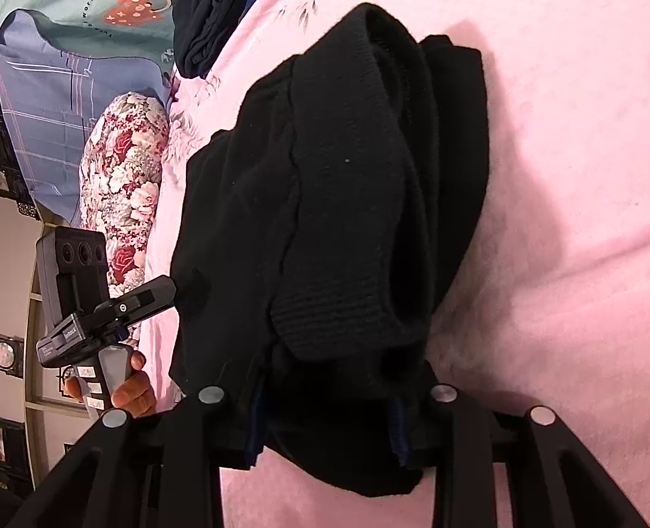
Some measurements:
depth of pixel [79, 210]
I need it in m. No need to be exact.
1.39 m
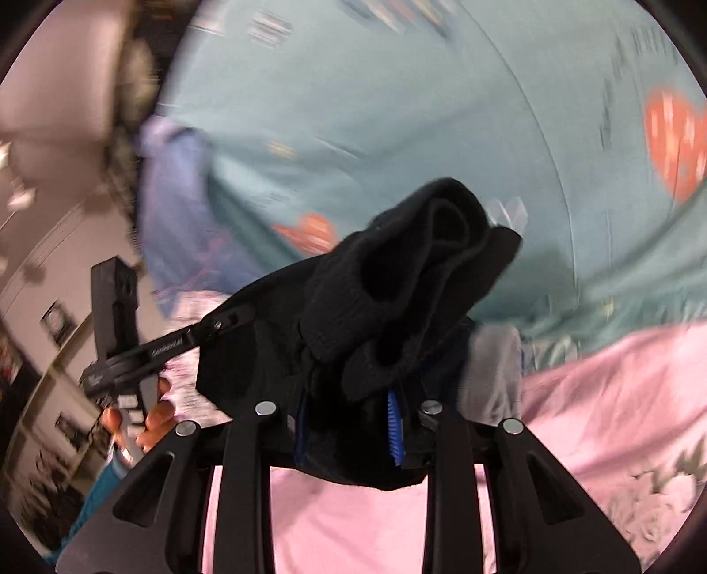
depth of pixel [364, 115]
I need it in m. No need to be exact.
0.27 m
